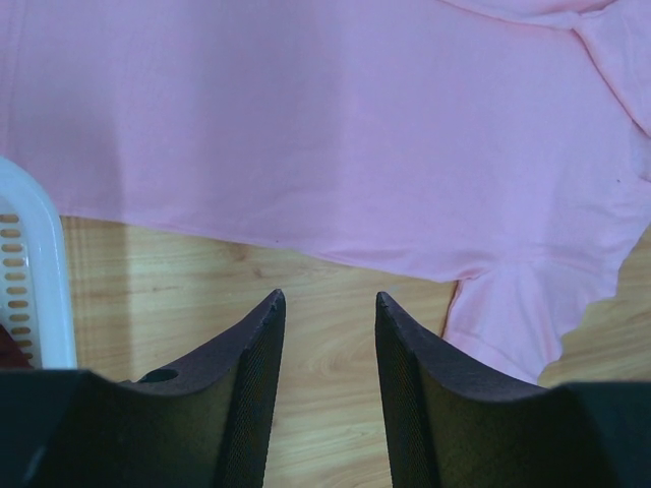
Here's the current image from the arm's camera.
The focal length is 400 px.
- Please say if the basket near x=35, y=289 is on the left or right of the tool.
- It's left for the basket near x=35, y=289.
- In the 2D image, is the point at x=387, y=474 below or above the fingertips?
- The point at x=387, y=474 appears below the fingertips in the 2D image.
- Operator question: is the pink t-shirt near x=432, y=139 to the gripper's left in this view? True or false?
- False.
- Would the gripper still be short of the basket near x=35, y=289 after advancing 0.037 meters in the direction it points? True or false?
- False.
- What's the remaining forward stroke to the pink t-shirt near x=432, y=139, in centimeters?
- Still 20.5 centimeters.
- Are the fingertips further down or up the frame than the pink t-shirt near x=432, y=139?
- In the frame, the fingertips appear further down.
